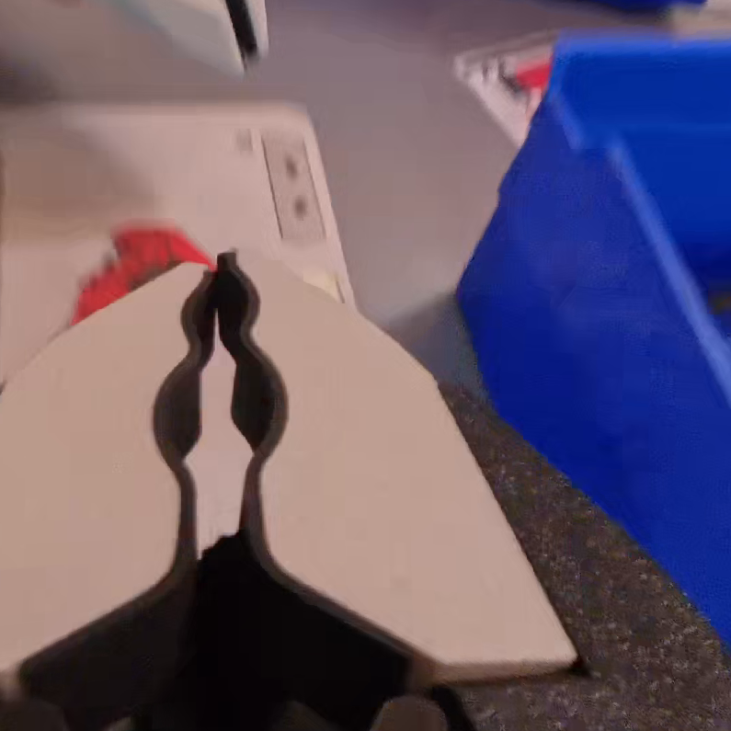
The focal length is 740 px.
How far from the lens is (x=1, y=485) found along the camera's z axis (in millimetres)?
76

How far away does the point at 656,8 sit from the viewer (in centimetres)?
40.8

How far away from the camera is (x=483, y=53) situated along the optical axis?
0.353 meters

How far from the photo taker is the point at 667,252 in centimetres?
16.9

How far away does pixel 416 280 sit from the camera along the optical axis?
0.277 metres

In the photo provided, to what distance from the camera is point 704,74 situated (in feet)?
0.721

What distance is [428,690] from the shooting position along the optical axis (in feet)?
0.218

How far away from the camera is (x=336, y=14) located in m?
0.338

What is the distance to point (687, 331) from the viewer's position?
0.164 m
